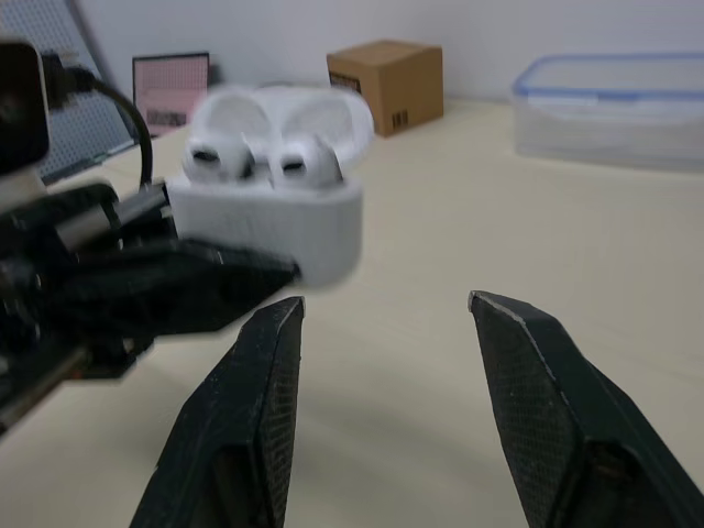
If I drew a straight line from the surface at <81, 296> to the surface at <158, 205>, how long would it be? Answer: 51 mm
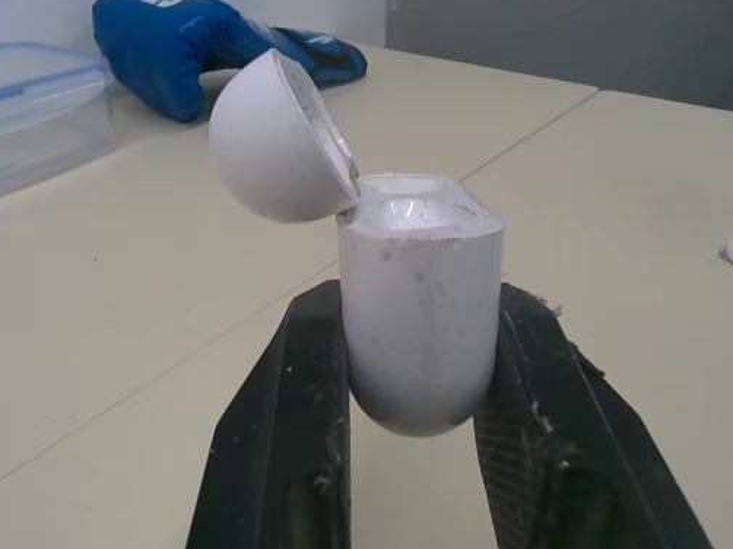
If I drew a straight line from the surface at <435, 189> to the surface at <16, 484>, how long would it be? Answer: 210 mm
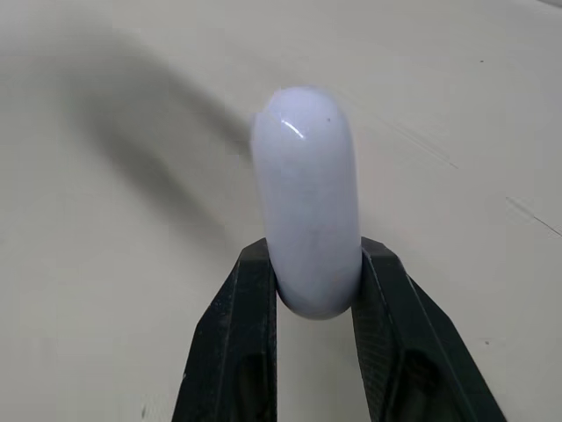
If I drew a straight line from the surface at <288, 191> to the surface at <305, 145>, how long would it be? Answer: 10 mm
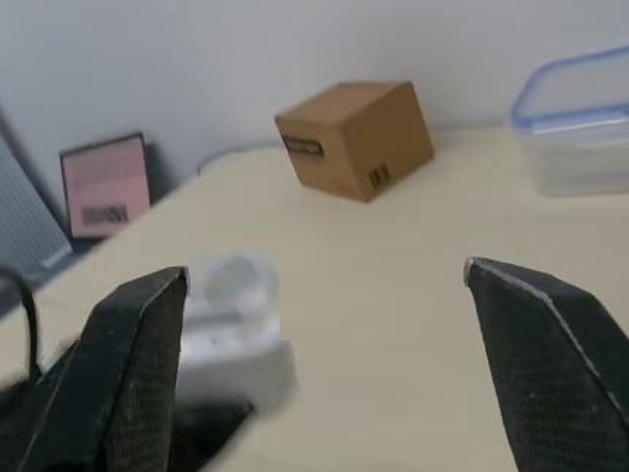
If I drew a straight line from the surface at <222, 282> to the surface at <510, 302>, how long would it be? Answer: 133 mm
